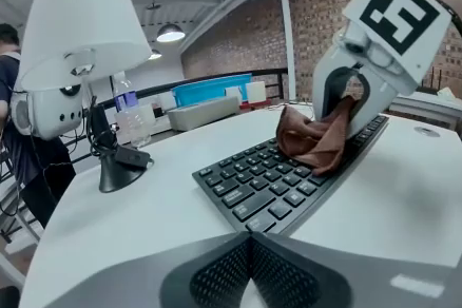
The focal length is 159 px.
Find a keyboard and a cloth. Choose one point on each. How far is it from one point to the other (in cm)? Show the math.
Keyboard: at (250, 180), depth ≈ 16.9 cm
Cloth: at (318, 133), depth ≈ 18.1 cm
Difference in the image plane ≈ 9.7 cm
Depth difference = 18.1 − 16.9 = 1.2 cm
Total distance = √(difference in the image plane² + depth difference²) = √(9.7² + 1.2²) = 9.8 cm
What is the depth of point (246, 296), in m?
0.085
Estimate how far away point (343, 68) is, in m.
0.160
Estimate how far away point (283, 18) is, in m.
1.967
